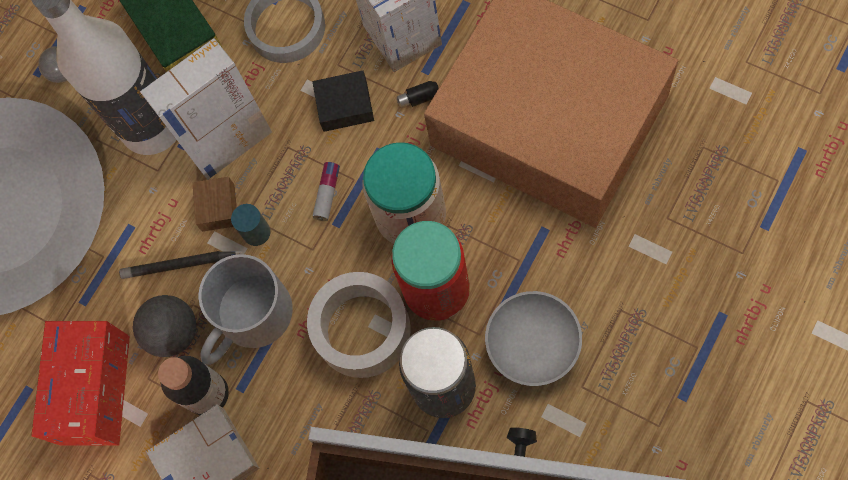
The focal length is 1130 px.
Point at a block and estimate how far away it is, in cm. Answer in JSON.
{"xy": [214, 203], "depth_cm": 125.6}
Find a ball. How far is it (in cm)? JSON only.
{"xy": [164, 326], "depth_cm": 117.8}
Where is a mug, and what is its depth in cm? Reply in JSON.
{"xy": [242, 305], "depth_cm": 124.1}
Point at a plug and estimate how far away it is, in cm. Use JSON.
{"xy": [418, 94], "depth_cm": 128.1}
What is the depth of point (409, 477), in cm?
106.0
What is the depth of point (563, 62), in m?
1.198
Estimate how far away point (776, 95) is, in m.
1.265
